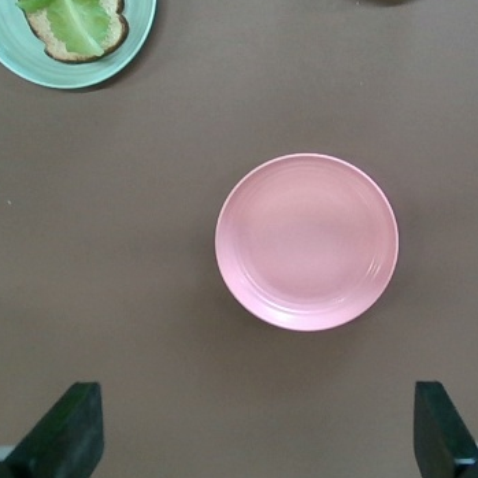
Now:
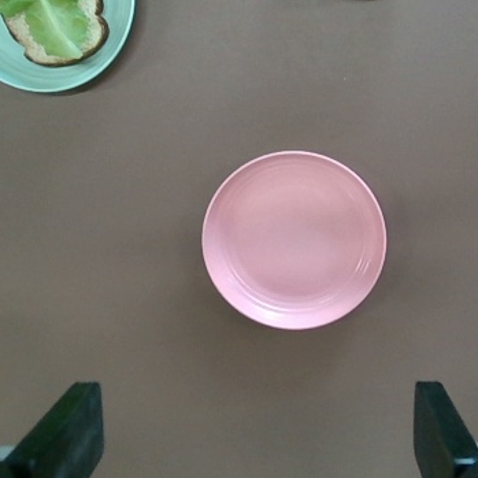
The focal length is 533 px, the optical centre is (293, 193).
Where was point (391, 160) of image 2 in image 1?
[405, 165]
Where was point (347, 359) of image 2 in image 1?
[355, 362]
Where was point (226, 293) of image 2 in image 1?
[238, 294]
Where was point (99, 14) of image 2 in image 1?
[120, 12]
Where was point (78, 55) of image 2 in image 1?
[99, 52]
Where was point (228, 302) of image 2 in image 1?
[239, 302]
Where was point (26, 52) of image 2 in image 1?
[46, 48]
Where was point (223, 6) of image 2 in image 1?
[244, 8]
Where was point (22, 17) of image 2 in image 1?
[44, 13]
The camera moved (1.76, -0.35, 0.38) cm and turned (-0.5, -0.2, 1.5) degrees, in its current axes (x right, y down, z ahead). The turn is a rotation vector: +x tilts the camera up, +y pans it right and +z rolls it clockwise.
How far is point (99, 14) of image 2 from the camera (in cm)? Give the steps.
Same point in image 1: (120, 12)
Lens distortion: small
Corrected for the turn = (120, 12) rotated by (0.5, 0.2, -1.5) degrees = (117, 12)
Disparity in x = 117 - 99 = 18 px
Pixels from centre = 117 - 293 = -176 px
Depth = (focal length × move right - pixels from centre × move ahead) / disparity = (533 × 1.76 - (-176) × 0.38) / 18 = (938.08 - (-66.88)) / 18 = 1004.96 / 18 = 55.8 cm
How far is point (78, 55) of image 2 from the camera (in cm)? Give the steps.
Same point in image 1: (99, 52)
Lens distortion: small
Corrected for the turn = (99, 52) rotated by (0.5, 0.2, -1.5) degrees = (97, 52)
Disparity in x = 97 - 78 = 19 px
Pixels from centre = 97 - 293 = -196 px
Depth = (focal length × move right - pixels from centre × move ahead) / disparity = (533 × 1.76 - (-196) × 0.38) / 19 = (938.08 - (-74.48)) / 19 = 1012.56 / 19 = 53.3 cm
